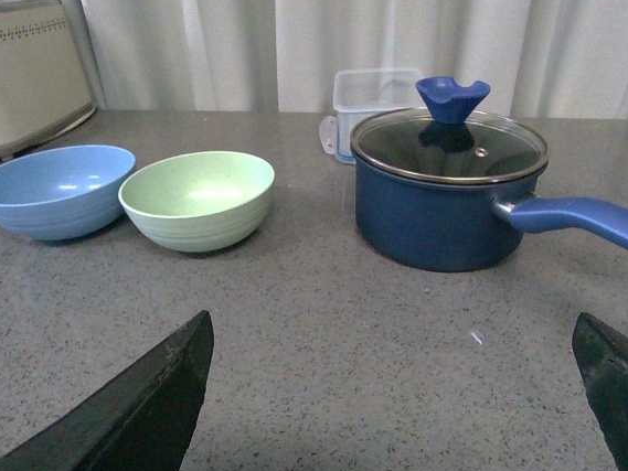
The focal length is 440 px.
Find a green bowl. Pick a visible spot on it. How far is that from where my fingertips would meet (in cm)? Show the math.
Where the fingertips would meet: at (382, 323), depth: about 10.0 cm
Green bowl: at (199, 202), depth: about 44.1 cm
Ahead = object depth - fingertip depth = 44.1 - 10.0 = 34.1 cm
Right of the fingertips: about -15.7 cm
Down from the fingertips: about -4.5 cm
Straight-line distance = sqrt(ahead^2 + right^2 + down^2) = sqrt(34.1^2 + (-15.7)^2 + (-4.5)^2) = 37.8 cm
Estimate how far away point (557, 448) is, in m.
0.231
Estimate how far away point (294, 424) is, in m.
0.245
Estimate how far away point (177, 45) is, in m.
0.722
